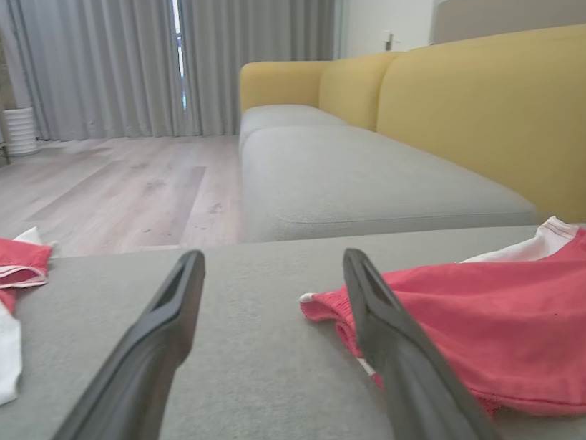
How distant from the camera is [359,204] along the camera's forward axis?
65.4cm

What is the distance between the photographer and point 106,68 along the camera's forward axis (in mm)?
3236

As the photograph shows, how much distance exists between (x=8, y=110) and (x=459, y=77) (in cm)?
320.7

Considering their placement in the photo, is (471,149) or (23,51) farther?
(23,51)

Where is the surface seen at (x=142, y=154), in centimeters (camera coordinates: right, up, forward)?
(-118.6, 51.6, 270.0)

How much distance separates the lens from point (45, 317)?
0.948 feet

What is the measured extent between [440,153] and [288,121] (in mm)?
832

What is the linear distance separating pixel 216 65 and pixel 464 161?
297.7 cm

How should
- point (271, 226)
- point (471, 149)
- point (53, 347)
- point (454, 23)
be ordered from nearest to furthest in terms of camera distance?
point (53, 347) → point (271, 226) → point (471, 149) → point (454, 23)

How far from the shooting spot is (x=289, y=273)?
1.167ft

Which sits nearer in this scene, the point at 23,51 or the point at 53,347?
the point at 53,347

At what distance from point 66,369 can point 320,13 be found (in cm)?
378.2

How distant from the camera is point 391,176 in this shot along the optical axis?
76.0 centimetres

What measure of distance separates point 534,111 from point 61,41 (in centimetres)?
378.8

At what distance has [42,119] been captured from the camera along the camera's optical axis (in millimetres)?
3260

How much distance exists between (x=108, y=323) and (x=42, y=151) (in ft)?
10.792

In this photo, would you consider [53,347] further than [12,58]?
No

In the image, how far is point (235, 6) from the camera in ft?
10.597

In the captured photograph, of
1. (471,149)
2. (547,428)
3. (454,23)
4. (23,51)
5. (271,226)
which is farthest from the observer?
(23,51)

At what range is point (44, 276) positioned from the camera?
13.77 inches

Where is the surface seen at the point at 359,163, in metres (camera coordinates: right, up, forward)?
(0.160, 0.137, 0.864)

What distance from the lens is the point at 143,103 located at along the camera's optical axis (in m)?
3.395

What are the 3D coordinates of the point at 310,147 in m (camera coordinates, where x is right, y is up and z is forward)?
(0.051, 0.220, 1.077)
